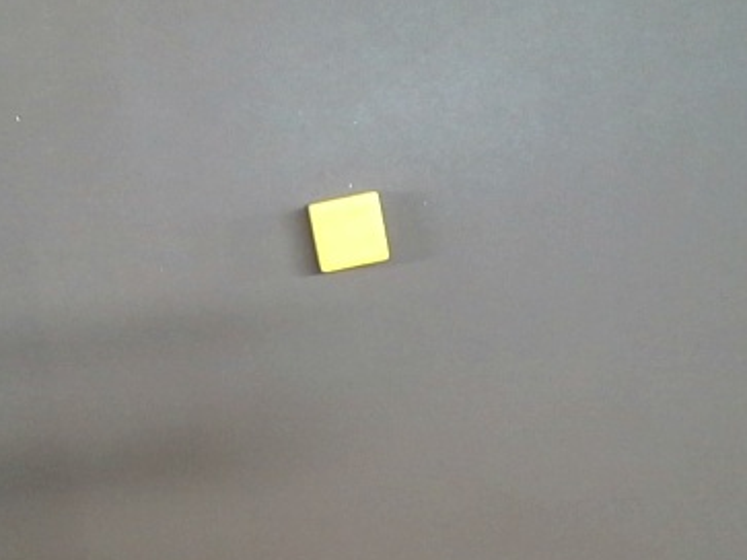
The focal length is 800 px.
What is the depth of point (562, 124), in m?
0.595
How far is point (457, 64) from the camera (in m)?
0.587
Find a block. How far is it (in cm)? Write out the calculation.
Pixel: (350, 235)
Endpoints: (342, 198), (356, 267)
Apparent span = sqrt((356 - 342)^2 + (267 - 198)^2) = 70 px
Real span: about 5.1 cm
Depth = focal length * real span / apparent span = 800 * 5.1 / 70 = 58.3 cm
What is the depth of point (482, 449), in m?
0.651
